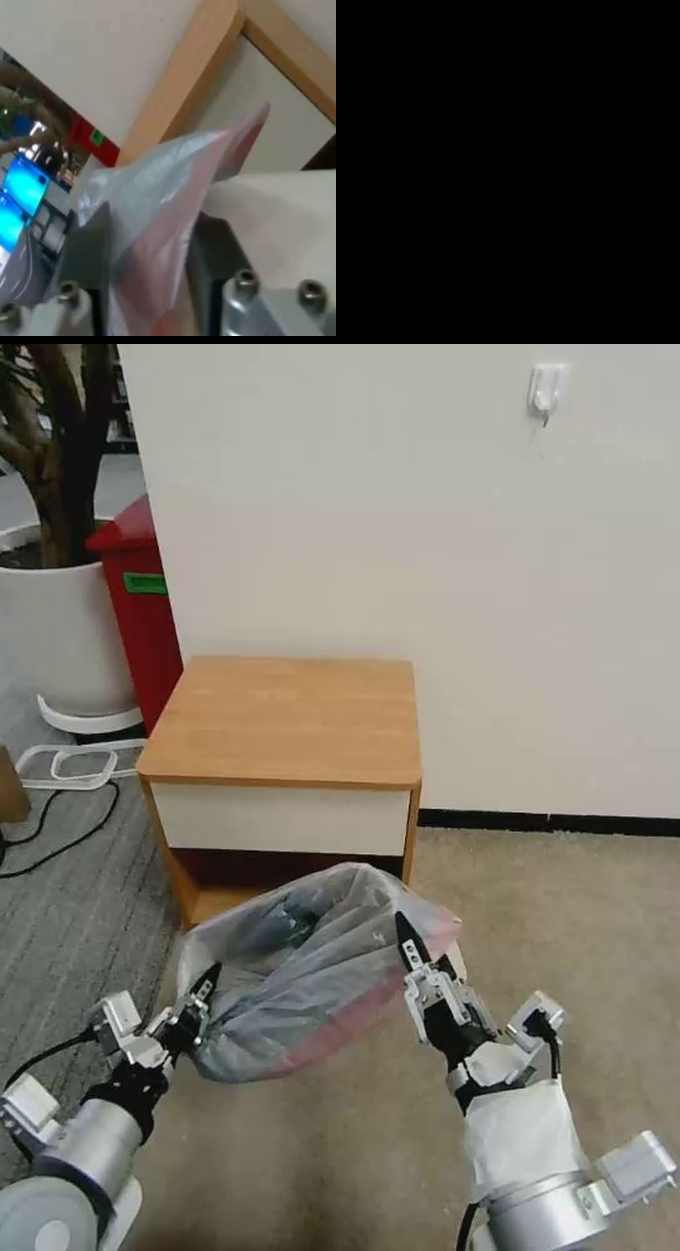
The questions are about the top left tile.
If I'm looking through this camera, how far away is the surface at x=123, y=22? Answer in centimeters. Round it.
72 centimeters or so.
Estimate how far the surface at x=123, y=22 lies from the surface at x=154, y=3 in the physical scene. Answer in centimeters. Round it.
roughly 8 centimeters
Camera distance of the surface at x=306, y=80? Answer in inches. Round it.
Estimated at 15 inches.
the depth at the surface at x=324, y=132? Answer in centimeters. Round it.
Close to 42 centimeters.
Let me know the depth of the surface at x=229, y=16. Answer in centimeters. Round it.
The surface at x=229, y=16 sits about 38 centimeters away.
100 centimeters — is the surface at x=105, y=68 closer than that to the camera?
Yes.
